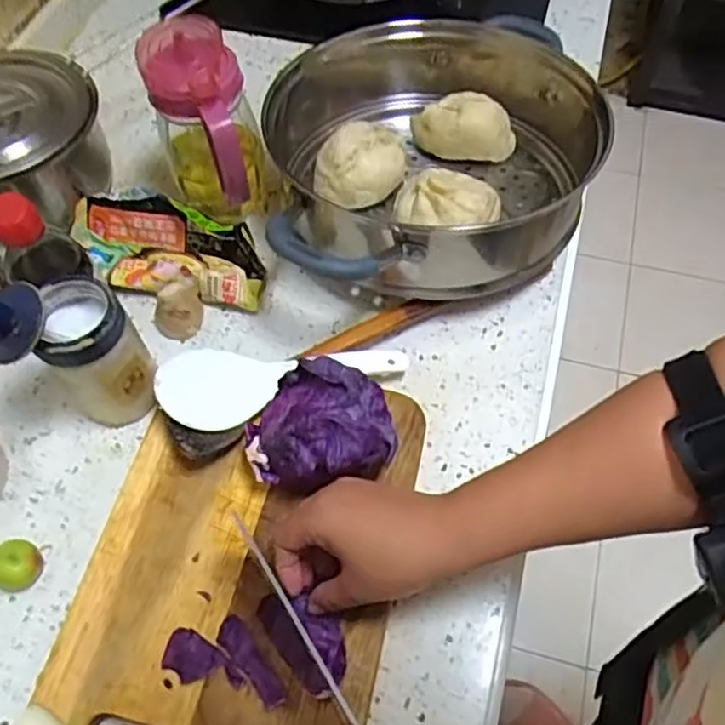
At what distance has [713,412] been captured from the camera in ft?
1.012

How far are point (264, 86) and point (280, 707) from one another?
62.1 cm

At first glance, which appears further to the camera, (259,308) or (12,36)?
(12,36)

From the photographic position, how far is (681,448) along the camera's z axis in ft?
1.023

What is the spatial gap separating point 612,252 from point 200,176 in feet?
4.408

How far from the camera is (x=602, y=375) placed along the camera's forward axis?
1.492 m

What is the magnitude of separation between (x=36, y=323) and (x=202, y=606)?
20.9 centimetres

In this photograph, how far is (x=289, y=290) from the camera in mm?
587

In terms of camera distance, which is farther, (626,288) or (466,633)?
(626,288)

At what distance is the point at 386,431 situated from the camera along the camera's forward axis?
43.9cm

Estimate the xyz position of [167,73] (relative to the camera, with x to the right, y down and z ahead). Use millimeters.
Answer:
(-150, -222, 512)

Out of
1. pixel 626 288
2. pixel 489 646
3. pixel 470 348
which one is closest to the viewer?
pixel 489 646

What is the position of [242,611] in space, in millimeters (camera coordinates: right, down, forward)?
(-78, 163, 435)

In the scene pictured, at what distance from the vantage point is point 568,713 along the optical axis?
1098 mm

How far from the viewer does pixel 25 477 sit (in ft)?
1.648

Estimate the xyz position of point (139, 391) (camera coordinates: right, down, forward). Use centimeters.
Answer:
(-16.7, 2.1, 49.7)

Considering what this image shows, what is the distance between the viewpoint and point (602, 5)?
81.9 centimetres

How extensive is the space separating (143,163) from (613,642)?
106.9 centimetres

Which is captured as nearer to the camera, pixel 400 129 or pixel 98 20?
pixel 400 129

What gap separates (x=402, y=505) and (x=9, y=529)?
0.981ft

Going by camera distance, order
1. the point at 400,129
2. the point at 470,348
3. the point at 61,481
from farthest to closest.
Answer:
the point at 400,129, the point at 470,348, the point at 61,481

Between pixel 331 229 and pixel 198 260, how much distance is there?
0.117m

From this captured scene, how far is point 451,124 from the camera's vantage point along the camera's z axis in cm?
62.8
